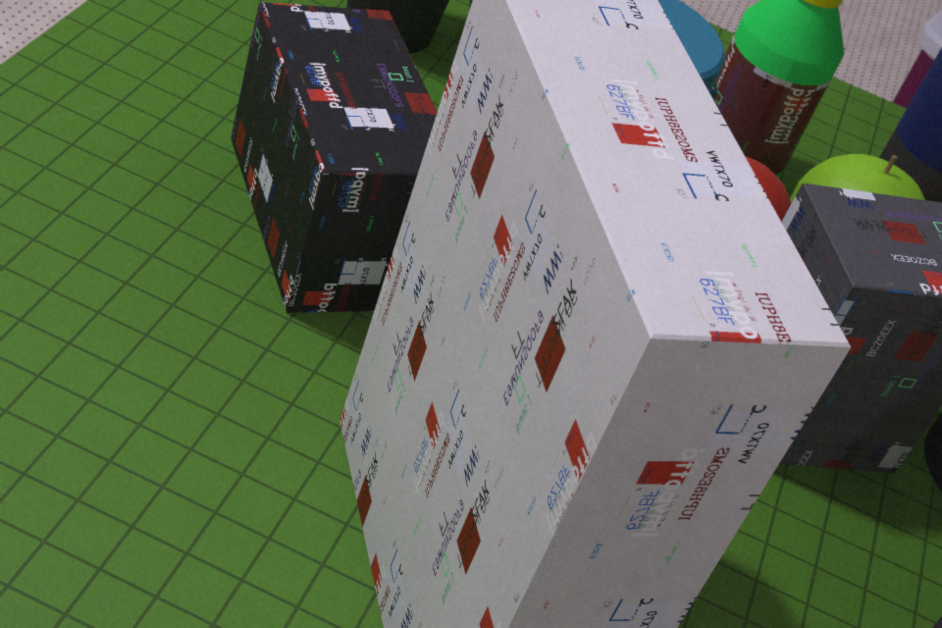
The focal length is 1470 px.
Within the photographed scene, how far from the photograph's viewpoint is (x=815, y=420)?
0.639m

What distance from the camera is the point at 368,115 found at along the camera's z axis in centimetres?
62.7

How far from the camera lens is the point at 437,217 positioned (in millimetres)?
497

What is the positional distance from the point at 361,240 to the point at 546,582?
0.815 ft

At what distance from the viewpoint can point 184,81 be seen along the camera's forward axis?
745mm

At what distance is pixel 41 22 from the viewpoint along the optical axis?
214.0 cm

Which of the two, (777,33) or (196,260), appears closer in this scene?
(196,260)

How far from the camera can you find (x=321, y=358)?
62.6cm

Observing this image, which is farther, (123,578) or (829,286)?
(829,286)

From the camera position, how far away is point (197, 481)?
55.9 cm

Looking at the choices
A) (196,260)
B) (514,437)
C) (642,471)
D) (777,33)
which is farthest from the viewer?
(777,33)

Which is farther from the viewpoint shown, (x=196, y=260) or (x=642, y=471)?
(x=196, y=260)

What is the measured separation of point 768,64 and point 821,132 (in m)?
0.141

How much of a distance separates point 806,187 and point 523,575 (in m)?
0.282

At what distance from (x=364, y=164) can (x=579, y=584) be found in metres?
0.244

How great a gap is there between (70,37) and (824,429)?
1.371 ft

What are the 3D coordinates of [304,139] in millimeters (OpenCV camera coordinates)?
(-69, -72, 612)

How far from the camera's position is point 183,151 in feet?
2.307

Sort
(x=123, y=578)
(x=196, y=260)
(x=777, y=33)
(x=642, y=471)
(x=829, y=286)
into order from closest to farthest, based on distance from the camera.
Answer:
(x=642, y=471) → (x=123, y=578) → (x=829, y=286) → (x=196, y=260) → (x=777, y=33)

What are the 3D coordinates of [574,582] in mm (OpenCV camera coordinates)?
(29, 75, 412)

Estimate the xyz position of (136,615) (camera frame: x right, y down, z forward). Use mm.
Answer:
(-116, 104, 509)

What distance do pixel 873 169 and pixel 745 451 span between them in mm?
390

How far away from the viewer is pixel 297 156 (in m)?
0.621
